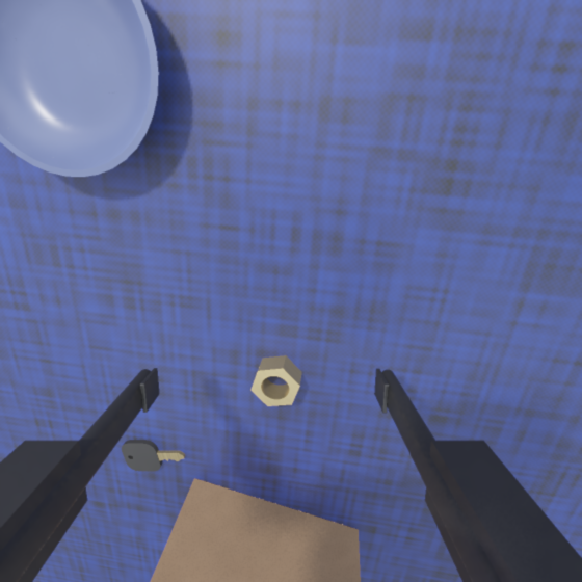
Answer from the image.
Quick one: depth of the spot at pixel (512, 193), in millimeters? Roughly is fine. The spot at pixel (512, 193) lies at roughly 165 mm from the camera.
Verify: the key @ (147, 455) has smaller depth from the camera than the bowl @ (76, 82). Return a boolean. false
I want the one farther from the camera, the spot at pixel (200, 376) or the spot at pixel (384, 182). Measured from the camera, the farther of the spot at pixel (200, 376) and the spot at pixel (384, 182) is the spot at pixel (200, 376).
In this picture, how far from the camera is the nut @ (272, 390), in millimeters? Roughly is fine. The nut @ (272, 390) appears at a camera distance of 220 mm.
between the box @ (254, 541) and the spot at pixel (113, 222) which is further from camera Comparing how far the box @ (254, 541) and the spot at pixel (113, 222) are from the camera, the farther is the box @ (254, 541).
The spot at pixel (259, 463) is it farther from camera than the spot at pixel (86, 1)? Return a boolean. true
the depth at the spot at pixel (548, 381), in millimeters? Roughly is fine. The depth of the spot at pixel (548, 381) is 200 mm.
